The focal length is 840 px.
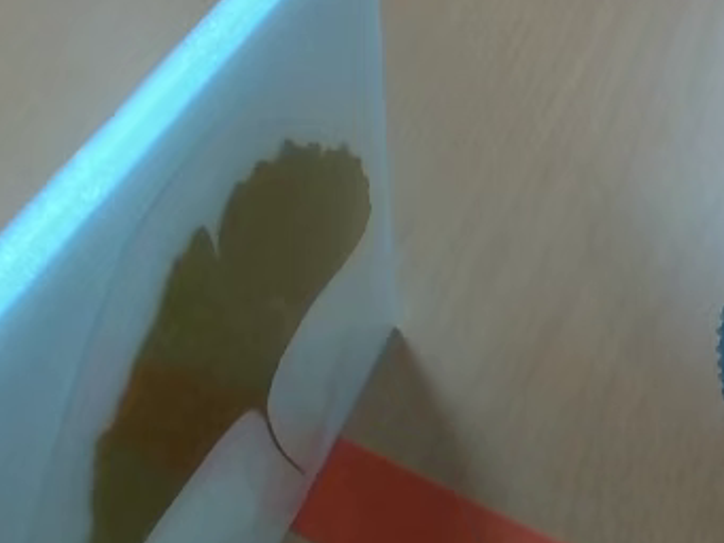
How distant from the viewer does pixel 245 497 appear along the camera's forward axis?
0.407ft

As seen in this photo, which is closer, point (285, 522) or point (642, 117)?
point (285, 522)

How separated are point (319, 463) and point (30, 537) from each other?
82 mm

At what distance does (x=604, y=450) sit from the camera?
156mm

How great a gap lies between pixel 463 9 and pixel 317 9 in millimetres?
138

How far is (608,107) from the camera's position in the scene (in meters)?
0.201

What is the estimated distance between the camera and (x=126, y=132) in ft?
0.239

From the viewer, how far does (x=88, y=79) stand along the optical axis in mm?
213

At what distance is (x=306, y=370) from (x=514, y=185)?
0.081m

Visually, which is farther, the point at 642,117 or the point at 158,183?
the point at 642,117

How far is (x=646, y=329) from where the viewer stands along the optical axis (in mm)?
169

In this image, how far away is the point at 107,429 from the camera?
0.082 meters

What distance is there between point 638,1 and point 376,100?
132 mm

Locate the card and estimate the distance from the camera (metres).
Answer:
(173,378), 0.091 metres

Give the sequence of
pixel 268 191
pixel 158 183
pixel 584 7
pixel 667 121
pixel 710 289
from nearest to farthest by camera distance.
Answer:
1. pixel 158 183
2. pixel 268 191
3. pixel 710 289
4. pixel 667 121
5. pixel 584 7

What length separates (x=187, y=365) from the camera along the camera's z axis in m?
0.093

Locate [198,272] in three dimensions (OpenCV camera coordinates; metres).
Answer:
(-0.017, 0.000, 0.088)

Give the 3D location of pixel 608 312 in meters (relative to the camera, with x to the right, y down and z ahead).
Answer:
(0.050, 0.008, 0.171)
